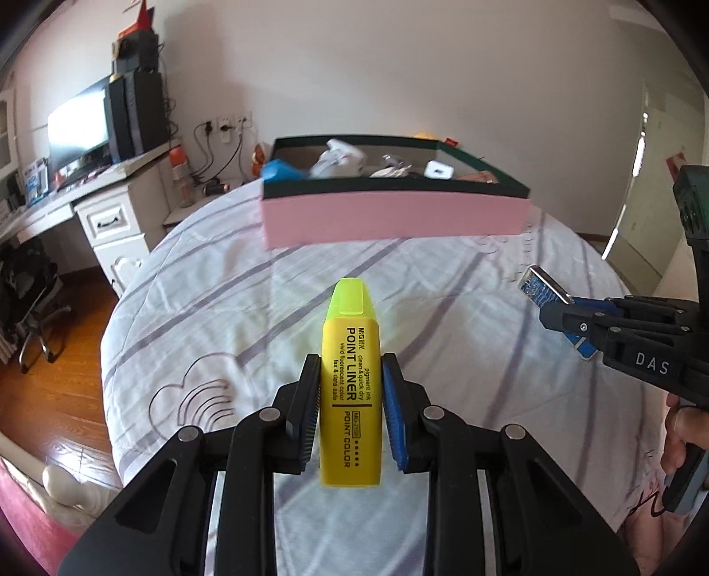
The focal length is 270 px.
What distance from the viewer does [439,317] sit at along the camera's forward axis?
16.9cm

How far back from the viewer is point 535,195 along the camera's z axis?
153.5cm

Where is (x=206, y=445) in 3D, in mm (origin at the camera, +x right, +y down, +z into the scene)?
(-43, 46, 65)

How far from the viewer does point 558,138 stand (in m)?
1.247

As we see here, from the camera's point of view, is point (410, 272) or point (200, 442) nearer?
point (200, 442)

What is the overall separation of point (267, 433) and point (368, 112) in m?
1.377

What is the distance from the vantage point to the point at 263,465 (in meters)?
0.057

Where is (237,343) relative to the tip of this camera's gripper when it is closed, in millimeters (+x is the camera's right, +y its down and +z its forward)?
(-63, -5, 16)

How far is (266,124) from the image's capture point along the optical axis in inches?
41.64

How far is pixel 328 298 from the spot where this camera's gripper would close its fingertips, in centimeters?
5.9

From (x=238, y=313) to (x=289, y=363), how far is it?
0.053 meters

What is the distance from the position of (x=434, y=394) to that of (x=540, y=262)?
194mm

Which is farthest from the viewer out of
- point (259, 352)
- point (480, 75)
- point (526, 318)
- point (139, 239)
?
point (480, 75)

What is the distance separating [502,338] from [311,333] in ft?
0.397

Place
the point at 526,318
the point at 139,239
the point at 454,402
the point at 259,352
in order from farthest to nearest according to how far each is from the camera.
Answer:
the point at 139,239 → the point at 526,318 → the point at 259,352 → the point at 454,402

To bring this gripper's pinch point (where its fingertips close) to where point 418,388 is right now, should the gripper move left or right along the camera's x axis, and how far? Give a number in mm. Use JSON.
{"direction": "right", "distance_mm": 26}

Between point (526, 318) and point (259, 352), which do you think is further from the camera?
point (526, 318)

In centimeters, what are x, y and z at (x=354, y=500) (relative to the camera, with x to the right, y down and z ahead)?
(0.2, 8.4, 8.7)

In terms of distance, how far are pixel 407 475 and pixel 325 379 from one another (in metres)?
0.055

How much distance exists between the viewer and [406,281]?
196 millimetres

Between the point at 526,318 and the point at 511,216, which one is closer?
the point at 526,318

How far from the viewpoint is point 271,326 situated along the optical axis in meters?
0.158

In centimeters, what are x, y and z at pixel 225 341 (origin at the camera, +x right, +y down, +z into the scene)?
(-7.2, 2.9, 14.7)

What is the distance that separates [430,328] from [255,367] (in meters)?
0.105

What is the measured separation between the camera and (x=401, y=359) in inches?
5.66

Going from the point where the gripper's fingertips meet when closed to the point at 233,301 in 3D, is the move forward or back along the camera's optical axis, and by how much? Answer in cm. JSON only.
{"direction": "forward", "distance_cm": 4.1}

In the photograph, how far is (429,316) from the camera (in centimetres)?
17.0
